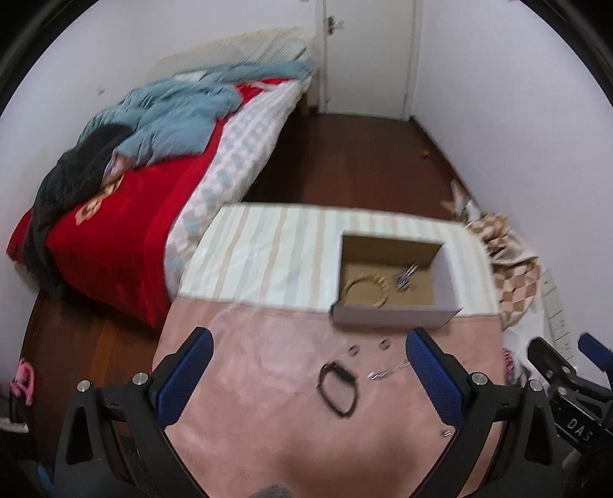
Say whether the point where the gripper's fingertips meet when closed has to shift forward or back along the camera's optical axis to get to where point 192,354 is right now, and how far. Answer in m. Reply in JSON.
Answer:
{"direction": "back", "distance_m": 0.049}

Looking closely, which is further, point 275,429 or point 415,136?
point 415,136

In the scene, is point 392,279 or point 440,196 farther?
point 440,196

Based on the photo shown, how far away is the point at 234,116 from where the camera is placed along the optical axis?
737 mm

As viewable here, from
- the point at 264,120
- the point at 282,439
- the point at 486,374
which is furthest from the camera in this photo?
the point at 264,120

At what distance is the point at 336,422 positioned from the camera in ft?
0.801

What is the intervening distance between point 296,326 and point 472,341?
0.283 m

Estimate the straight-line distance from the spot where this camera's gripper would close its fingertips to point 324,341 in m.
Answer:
0.198

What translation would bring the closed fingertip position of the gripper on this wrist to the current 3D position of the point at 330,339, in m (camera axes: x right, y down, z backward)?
(0.030, 0.075, -0.183)

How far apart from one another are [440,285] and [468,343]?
0.355ft

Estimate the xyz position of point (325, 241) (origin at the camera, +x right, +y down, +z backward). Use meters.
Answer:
(0.029, -0.032, -0.416)

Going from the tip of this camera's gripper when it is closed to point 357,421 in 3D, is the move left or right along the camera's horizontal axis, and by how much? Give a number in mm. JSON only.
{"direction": "right", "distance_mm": 63}

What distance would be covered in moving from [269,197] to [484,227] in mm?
977

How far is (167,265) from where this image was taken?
1.257 ft

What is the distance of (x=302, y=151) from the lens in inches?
57.20

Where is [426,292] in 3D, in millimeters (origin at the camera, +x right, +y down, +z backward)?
(193, 52, -349)

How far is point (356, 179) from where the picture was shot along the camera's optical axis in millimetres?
1253

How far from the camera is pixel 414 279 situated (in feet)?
1.194

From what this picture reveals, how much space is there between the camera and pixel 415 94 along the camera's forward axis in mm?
1639

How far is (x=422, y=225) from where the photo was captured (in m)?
0.438

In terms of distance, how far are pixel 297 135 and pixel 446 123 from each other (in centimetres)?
111.7

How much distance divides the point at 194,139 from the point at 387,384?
72.0 centimetres

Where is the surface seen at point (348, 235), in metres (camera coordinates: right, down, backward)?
(0.058, -0.036, -0.340)

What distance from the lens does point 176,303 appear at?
13.56 inches

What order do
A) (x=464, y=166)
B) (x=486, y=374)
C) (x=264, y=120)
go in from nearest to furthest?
1. (x=486, y=374)
2. (x=264, y=120)
3. (x=464, y=166)

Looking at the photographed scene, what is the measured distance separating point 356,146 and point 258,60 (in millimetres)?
1154

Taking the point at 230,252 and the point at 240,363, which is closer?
the point at 240,363
